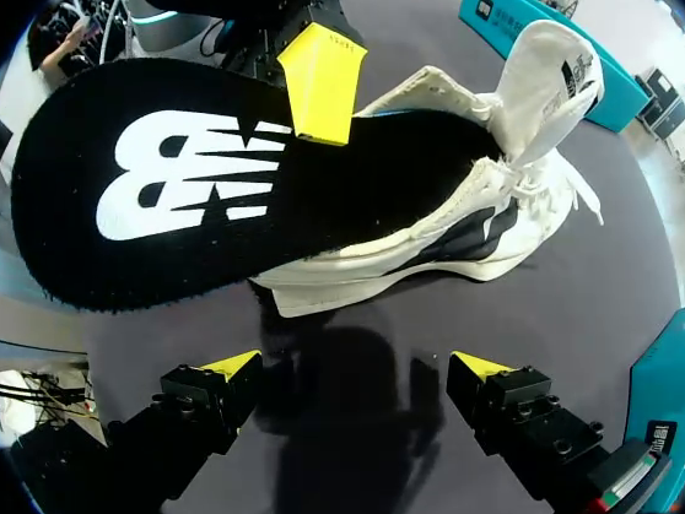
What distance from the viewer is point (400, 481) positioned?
0.139 meters

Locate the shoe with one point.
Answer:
(463, 193)

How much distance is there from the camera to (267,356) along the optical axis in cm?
17.3

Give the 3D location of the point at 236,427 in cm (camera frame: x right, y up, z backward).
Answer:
(-4.0, -6.1, -7.3)

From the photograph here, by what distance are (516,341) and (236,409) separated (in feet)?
0.666

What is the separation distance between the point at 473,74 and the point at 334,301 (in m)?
0.370

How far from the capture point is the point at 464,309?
0.586 ft

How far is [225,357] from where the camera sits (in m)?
0.173

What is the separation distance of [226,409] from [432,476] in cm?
17.6

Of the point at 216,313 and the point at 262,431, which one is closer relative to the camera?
the point at 262,431

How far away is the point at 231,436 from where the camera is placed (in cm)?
6.7

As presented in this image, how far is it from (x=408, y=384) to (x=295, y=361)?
0.082 meters

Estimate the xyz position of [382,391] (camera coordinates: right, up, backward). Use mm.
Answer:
(27, -95, -163)

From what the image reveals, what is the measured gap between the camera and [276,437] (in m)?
0.154

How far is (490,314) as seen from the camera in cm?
17.6

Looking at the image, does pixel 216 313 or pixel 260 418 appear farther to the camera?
pixel 216 313

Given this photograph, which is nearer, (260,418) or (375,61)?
(260,418)

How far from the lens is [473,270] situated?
174 mm
